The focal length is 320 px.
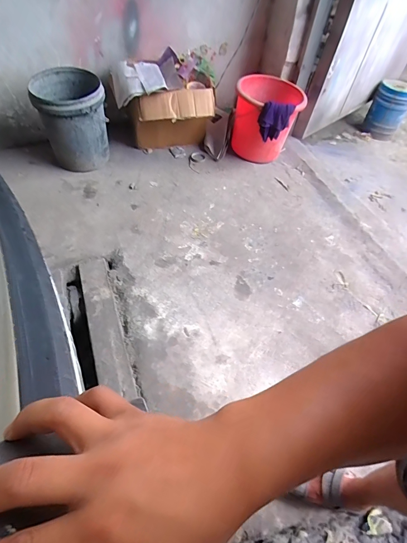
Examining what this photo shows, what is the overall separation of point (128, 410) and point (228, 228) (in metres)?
1.318

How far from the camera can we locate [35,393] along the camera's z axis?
0.369m

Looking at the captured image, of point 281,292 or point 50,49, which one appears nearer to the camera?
point 281,292

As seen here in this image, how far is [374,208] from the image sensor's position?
1669 millimetres

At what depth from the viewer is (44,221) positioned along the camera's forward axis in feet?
4.772

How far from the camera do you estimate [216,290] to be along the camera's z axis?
1251mm

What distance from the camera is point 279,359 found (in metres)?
1.118

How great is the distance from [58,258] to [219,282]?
683 mm

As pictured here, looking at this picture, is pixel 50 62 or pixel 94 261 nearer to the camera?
pixel 94 261

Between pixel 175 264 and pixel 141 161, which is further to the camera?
pixel 141 161

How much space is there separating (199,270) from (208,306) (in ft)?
0.572

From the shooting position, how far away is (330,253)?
142.3 cm

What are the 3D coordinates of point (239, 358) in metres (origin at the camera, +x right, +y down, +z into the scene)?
(0.122, 0.295, 1.092)

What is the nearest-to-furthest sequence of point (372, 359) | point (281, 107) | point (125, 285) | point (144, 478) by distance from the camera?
1. point (144, 478)
2. point (372, 359)
3. point (125, 285)
4. point (281, 107)

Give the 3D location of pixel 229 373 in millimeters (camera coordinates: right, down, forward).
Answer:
(85, 337, 1058)

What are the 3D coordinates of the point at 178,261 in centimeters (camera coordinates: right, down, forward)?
(-10.4, -4.1, 134.4)

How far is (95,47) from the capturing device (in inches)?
63.53

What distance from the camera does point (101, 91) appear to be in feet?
4.825

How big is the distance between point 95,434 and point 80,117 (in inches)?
60.81

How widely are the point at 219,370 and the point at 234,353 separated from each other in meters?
0.083

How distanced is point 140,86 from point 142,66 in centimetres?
18.1

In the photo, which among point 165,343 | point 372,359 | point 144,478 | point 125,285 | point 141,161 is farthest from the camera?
point 141,161

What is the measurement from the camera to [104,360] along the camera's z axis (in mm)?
1041
